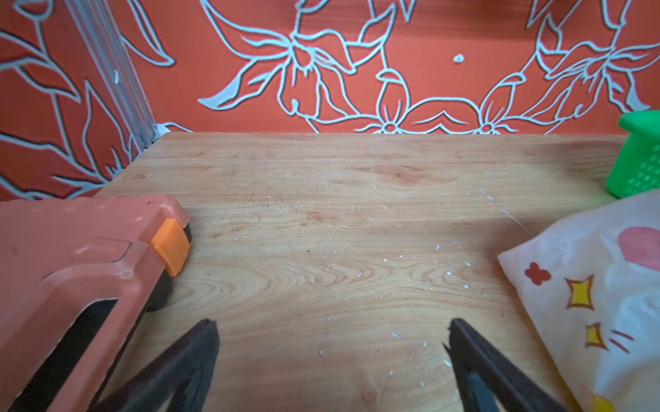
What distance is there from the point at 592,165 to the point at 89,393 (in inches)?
26.97

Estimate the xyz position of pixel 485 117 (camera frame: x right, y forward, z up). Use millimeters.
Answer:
(343, 521, 172)

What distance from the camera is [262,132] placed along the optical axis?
47.9 cm

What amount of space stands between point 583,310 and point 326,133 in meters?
0.43

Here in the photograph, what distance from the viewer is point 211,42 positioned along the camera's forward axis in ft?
1.26

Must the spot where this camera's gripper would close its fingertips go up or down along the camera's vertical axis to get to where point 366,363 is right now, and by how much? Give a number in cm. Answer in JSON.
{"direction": "down", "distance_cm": 6.3}

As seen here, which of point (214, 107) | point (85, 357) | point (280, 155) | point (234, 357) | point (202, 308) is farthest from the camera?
point (214, 107)

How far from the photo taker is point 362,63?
434 millimetres

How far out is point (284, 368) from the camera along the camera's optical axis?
6.49 inches

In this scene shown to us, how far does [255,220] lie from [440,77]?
0.44m

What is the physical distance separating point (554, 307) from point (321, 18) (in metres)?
0.46

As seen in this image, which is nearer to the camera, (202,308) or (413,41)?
(202,308)

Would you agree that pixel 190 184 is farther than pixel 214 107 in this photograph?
No

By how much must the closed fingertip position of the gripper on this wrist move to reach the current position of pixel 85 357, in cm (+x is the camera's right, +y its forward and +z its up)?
(-13.7, 3.2, -3.1)

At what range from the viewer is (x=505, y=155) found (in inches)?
17.23

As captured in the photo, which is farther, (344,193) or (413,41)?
(413,41)

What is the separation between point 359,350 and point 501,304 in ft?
0.45

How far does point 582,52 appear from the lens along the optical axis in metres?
0.46

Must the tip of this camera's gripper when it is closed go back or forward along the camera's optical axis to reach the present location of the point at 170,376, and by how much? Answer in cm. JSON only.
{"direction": "back", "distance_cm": 2.6}

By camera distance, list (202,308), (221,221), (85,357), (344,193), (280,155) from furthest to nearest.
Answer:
(280,155) → (344,193) → (221,221) → (202,308) → (85,357)

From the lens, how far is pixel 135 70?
0.39m

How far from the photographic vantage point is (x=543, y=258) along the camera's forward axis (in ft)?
0.58

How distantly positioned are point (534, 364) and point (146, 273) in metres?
0.29

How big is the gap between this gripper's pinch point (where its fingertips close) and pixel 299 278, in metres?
0.13

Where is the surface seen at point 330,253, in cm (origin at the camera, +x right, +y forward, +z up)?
(-0.4, 24.5, -5.4)

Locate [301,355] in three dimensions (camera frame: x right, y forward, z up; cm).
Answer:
(-2.4, 17.1, -10.9)

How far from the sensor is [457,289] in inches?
8.56
